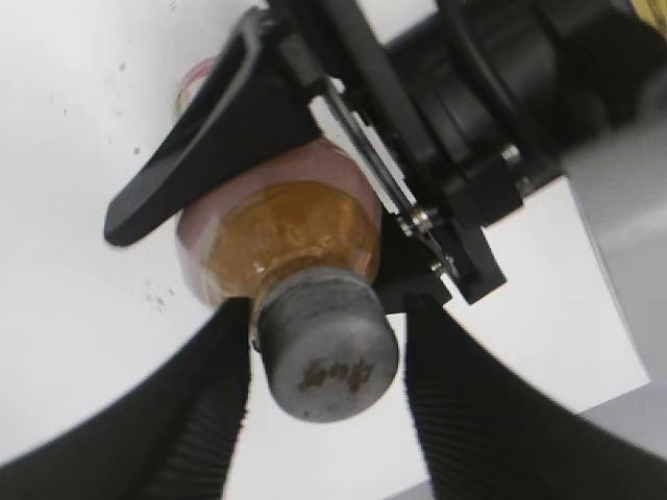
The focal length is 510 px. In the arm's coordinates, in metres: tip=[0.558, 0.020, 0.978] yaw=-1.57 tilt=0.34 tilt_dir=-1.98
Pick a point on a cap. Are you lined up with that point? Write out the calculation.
Cap: at (325, 349)
Going straight down, the gripper lands at: (330, 337)
Offset right in the image ≈ -0.006 m
Offset up in the image ≈ 0.010 m, ignoring height (the point only appears below the landing spot because of the viewpoint)
Image right, in the arm's axes = (cos(yaw), sin(yaw)) = (cos(-1.57), sin(-1.57)) = (0.001, -1.000)
Image up, in the arm's axes = (-sin(yaw), cos(yaw)) = (1.000, 0.001)
Move = offset right × image right + offset up × image up = -0.006 × (0.001, -1.000) + 0.010 × (1.000, 0.001) = (0.010, 0.006) m
New position = tip + move = (0.558, 0.020) + (0.010, 0.006) = (0.568, 0.026) m
Distance to move = √(0.010² + 0.006²) = 0.012 m
Lined up (within 0.02 m)? 0.012 < 0.02, so yes
